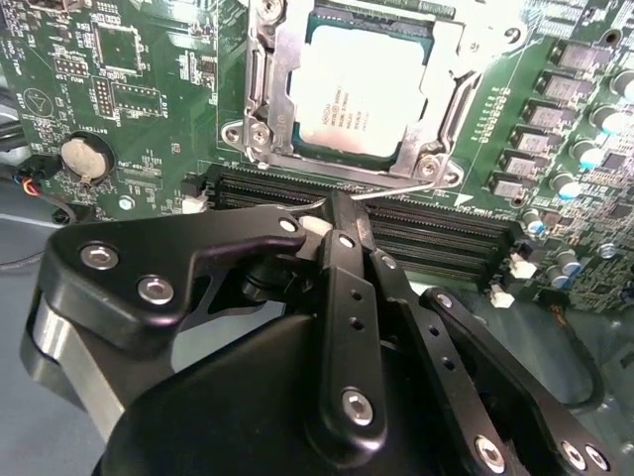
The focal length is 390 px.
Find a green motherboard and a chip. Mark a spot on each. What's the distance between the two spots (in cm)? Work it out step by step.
Green motherboard: pixel (144, 74), depth ≈ 15.6 cm
Chip: pixel (349, 113), depth ≈ 14.9 cm
Offset in the image plane ≈ 8.4 cm
Depth offset = 15.6 - 14.9 = 0.7 cm
Distance = √(offset in the image plane² + depth offset²) = √(8.4² + 0.7²) = 8.4 cm
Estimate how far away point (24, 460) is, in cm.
11.9
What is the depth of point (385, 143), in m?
0.155
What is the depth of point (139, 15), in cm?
14.3
